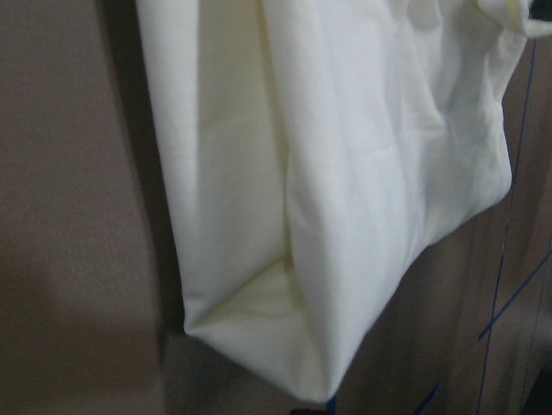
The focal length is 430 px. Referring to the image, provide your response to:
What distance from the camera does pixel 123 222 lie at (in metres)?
0.137

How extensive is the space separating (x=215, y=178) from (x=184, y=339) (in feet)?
0.218

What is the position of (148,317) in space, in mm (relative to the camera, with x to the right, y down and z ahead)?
(-45, 39, 151)

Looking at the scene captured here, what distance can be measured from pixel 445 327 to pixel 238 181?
1.182ft

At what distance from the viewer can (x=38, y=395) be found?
0.127 meters

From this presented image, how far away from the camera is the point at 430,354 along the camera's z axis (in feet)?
1.349

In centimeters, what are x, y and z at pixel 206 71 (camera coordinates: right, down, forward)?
(-2.2, -4.3, 13.4)

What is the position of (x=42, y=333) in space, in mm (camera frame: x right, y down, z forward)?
(-68, 37, 125)

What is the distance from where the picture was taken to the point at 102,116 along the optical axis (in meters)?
0.126

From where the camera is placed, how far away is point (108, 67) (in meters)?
0.124

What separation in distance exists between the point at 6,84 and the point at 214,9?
62 mm

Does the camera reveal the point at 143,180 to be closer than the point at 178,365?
Yes

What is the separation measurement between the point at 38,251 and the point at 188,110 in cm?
5.9

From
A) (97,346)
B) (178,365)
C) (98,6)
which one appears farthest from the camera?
(178,365)

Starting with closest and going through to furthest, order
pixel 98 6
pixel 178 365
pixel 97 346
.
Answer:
1. pixel 98 6
2. pixel 97 346
3. pixel 178 365

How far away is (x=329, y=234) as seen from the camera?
0.135 m

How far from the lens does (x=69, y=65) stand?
11.6 centimetres

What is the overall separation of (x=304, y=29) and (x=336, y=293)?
82 millimetres

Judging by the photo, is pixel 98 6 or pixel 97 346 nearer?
pixel 98 6

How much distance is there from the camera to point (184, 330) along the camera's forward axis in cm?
16.4

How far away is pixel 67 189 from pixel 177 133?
36 millimetres

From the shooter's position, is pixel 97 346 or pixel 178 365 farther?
pixel 178 365

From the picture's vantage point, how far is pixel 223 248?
0.151 meters
